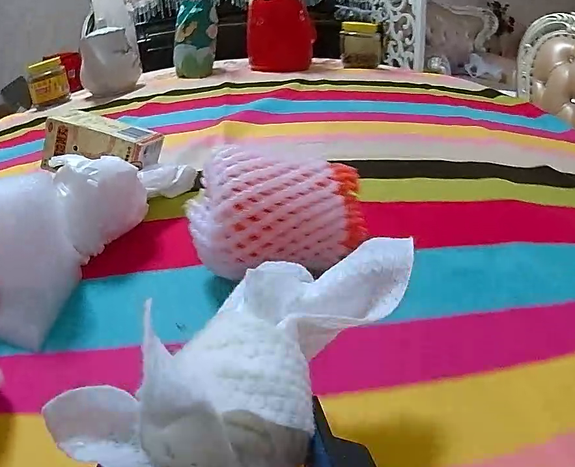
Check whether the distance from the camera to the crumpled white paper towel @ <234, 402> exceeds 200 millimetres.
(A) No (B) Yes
A
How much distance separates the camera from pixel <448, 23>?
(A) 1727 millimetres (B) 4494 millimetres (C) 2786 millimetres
C
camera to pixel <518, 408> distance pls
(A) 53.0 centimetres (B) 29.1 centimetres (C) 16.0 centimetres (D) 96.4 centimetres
C
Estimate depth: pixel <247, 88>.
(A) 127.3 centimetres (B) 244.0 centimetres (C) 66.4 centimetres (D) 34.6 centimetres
C
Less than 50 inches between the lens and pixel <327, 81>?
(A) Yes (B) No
A
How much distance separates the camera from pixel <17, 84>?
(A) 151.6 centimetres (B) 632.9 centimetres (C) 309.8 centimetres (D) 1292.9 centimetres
C
